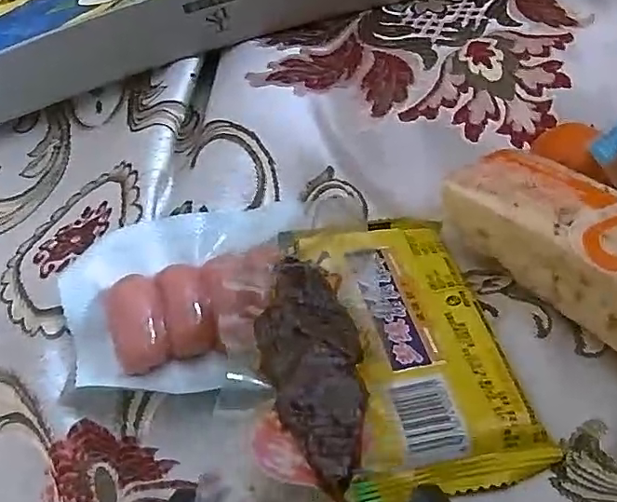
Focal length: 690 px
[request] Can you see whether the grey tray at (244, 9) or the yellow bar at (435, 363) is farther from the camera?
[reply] The grey tray
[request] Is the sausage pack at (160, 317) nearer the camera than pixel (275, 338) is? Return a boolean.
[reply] False
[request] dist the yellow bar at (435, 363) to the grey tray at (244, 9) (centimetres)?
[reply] 18 centimetres
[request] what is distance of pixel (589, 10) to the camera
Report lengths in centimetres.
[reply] 28 centimetres
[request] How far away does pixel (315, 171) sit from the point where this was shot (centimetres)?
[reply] 25 centimetres
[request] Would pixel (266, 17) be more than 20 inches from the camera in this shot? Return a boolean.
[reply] False
